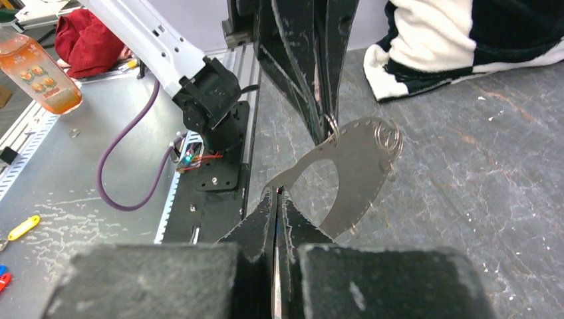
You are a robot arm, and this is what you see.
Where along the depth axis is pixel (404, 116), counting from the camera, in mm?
Looks like 472 mm.

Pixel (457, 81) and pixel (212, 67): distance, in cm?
I'd say 41.0 cm.

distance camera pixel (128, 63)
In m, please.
0.738 m or so.

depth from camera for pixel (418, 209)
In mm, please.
That's 373 mm.

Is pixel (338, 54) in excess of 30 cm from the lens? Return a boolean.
false

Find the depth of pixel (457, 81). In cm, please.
Estimated at 49.2 cm.

